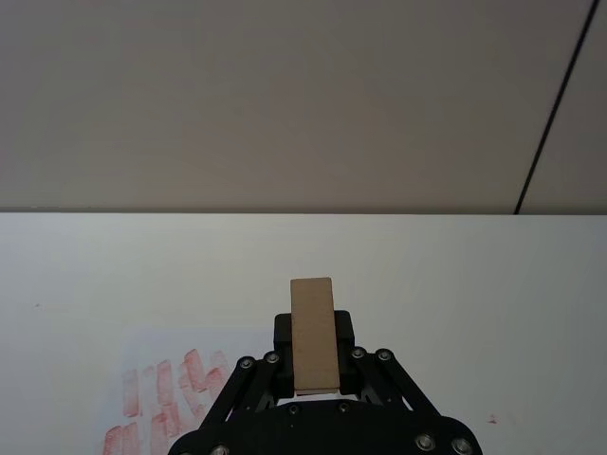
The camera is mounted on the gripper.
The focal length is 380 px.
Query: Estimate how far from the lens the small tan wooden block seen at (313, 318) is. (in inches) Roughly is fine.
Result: 6 inches.
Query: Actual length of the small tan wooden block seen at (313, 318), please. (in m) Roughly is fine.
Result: 0.05 metres.
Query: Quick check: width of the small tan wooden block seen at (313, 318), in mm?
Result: 17 millimetres.
